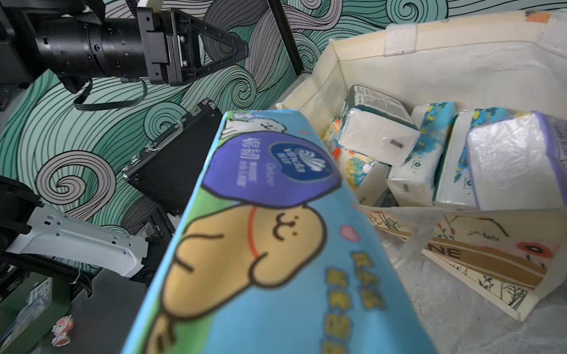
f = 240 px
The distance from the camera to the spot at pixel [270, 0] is 78 cm.
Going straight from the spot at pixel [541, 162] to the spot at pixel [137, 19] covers 39 cm.
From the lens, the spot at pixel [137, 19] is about 23 cm away.
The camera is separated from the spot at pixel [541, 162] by 21 cm.
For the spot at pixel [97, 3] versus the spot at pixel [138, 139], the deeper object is the spot at pixel [138, 139].
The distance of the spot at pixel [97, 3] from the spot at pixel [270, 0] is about 70 cm.
